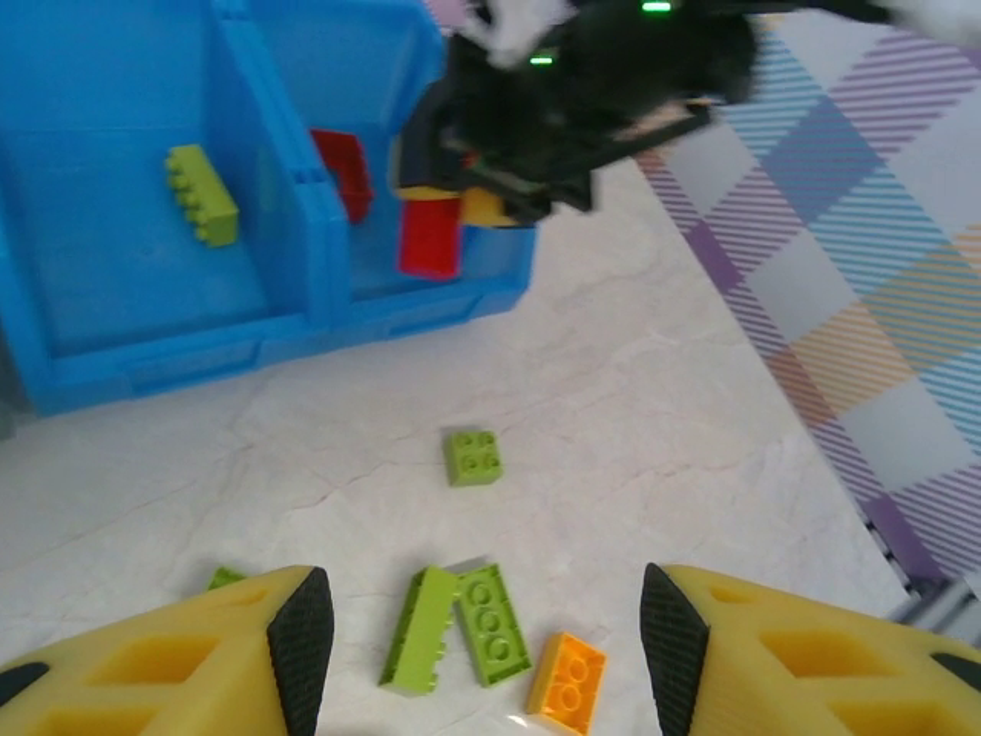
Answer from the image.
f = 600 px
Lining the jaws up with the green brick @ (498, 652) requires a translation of 10 millimetres right and 231 millimetres down.
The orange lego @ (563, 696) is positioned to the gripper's right.
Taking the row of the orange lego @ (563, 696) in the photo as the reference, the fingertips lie above it.
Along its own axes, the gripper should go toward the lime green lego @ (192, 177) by 192 millimetres left and 14 millimetres up.
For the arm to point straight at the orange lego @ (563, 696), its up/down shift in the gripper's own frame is 251 millimetres down.
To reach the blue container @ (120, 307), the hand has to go left.
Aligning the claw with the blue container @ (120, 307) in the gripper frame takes 223 millimetres left and 55 millimetres down.
